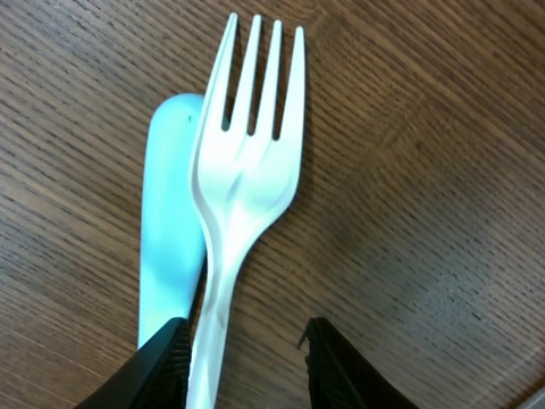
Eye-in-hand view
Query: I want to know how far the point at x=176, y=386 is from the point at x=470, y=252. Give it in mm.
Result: 101
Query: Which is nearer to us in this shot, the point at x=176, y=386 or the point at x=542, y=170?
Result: point at x=176, y=386
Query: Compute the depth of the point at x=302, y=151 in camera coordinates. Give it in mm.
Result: 110
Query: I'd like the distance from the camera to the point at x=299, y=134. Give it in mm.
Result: 104
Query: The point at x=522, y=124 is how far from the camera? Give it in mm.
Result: 117
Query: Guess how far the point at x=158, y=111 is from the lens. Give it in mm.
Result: 100
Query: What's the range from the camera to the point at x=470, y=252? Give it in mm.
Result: 125
